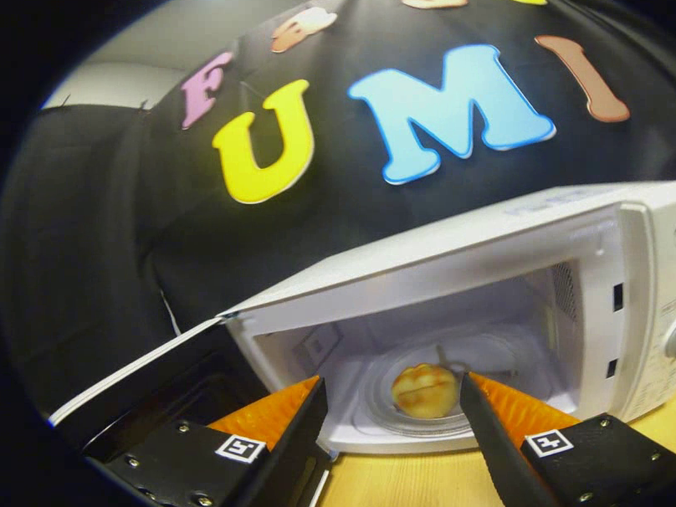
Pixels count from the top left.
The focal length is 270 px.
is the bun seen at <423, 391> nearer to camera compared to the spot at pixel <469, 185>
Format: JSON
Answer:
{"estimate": true}
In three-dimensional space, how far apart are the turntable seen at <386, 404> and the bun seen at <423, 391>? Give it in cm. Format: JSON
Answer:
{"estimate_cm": 6.0}
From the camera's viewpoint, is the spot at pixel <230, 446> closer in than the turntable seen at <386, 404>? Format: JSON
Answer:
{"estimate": true}
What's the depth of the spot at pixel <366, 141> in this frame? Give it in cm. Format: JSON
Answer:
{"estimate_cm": 51.6}
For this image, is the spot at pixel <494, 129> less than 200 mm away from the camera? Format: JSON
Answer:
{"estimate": false}
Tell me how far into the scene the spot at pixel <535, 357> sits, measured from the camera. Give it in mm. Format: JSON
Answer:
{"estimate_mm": 231}
